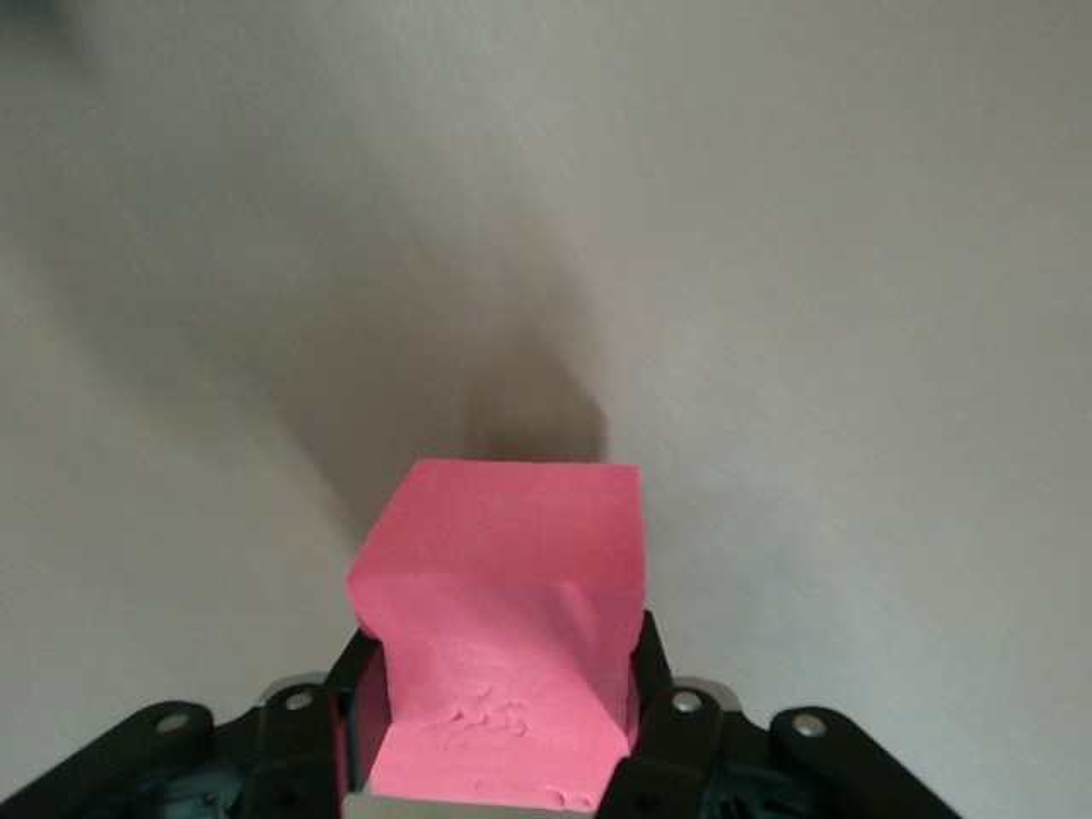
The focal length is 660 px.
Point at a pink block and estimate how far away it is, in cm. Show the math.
Position in the image: (499, 572)
Endpoints: (368, 631), (637, 638)
Apparent size = sqrt((637 - 368)^2 + (638 - 631)^2) = 269 px
True size: about 5.7 cm
Depth = focal length * true size / apparent size = 660 * 5.7 / 269 = 14.0 cm
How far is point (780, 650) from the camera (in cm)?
22.7
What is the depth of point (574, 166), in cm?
17.8
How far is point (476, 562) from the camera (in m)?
0.133
